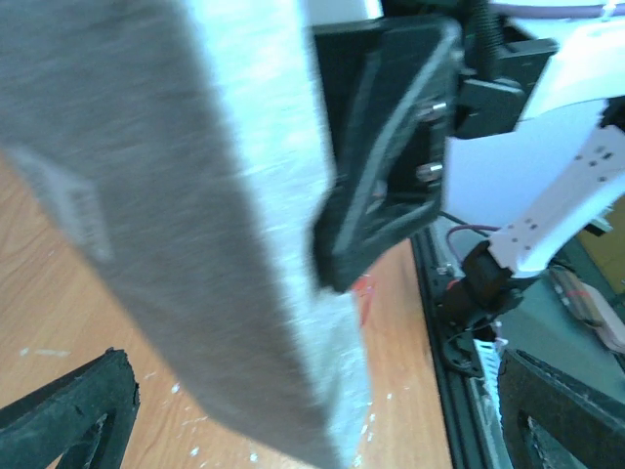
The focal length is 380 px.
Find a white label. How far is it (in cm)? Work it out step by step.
Position in the image: (68, 194)
Edges: (39, 155), (112, 251)
Size in the image = sqrt((112 - 39)^2 + (251 - 155)^2) = 121 px
Physical size ≈ 2.5 cm
Distance from the camera = focal length * physical size / size in the image = 380 * 2.5 / 121 = 7.9 cm
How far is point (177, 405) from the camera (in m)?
0.333
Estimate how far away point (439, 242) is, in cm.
74.8
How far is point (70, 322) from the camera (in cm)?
33.7
